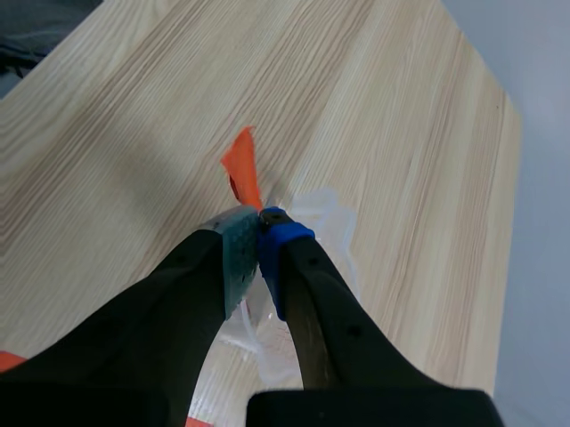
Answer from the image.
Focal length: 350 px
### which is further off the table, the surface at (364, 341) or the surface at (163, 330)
It's the surface at (364, 341).

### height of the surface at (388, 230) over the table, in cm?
It's 0.0 centimetres up.

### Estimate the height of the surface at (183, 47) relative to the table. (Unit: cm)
Its height is 0.0 centimetres.

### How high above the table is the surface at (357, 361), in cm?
Its height is 21.7 centimetres.

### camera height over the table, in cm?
The camera is at 26.4 centimetres.

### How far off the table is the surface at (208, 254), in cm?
It's 17.4 centimetres up.

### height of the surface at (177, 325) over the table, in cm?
It's 18.1 centimetres up.

